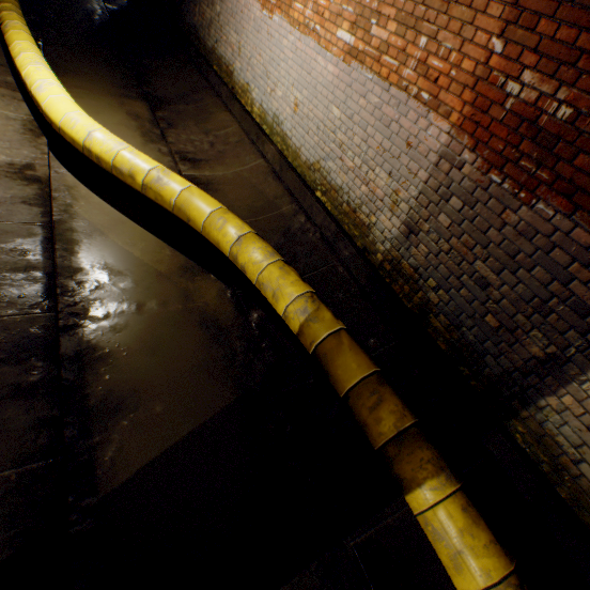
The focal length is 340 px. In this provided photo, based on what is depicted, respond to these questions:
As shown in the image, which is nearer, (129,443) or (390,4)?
(129,443)

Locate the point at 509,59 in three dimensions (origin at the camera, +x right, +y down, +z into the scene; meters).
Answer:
(1.60, -1.76, 2.44)

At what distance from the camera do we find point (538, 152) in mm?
2395

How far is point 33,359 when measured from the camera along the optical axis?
270 cm

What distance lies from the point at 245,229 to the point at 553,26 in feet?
9.59

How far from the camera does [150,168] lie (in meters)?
3.95

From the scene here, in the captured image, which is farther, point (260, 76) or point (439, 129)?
point (260, 76)

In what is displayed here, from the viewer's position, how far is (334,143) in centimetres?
435

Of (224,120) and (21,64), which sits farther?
(224,120)

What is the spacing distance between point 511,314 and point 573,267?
22.6 inches

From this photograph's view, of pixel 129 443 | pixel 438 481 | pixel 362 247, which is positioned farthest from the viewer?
pixel 362 247

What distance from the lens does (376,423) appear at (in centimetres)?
266

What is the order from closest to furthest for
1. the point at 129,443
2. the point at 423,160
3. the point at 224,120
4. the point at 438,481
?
the point at 438,481 < the point at 129,443 < the point at 423,160 < the point at 224,120

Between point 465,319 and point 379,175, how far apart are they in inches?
70.6

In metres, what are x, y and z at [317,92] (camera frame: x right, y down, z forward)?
(0.31, -2.74, 4.49)

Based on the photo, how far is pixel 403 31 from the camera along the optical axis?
10.5 feet

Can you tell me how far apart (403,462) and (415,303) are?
1626 mm

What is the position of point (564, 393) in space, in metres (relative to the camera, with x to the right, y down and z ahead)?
(2.00, 0.72, 2.50)

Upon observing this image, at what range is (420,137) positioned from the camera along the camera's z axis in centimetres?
323

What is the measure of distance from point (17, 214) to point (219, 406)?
294 cm

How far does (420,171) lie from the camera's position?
10.8ft

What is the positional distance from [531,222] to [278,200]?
3.36m

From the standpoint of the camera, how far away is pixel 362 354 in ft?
9.71
